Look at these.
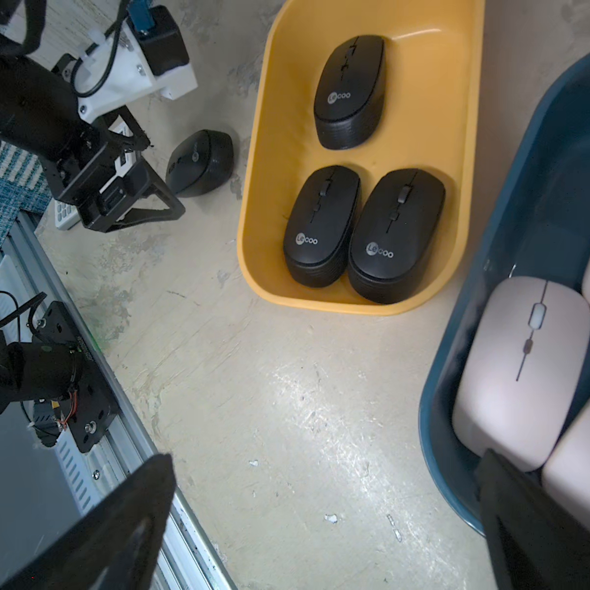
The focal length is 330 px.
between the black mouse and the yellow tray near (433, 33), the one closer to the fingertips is the black mouse.
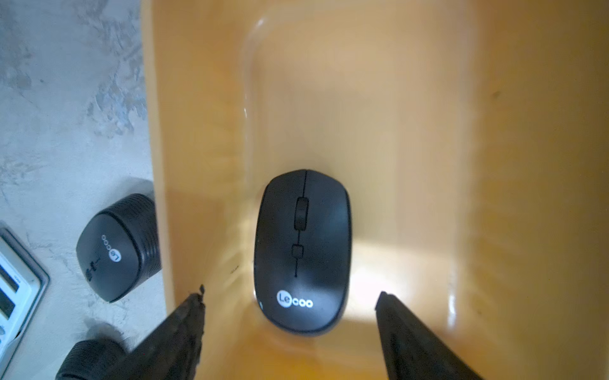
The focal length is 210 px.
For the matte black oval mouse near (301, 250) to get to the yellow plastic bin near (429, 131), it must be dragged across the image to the right.
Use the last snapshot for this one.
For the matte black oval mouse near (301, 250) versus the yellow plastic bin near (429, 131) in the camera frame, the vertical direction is down.
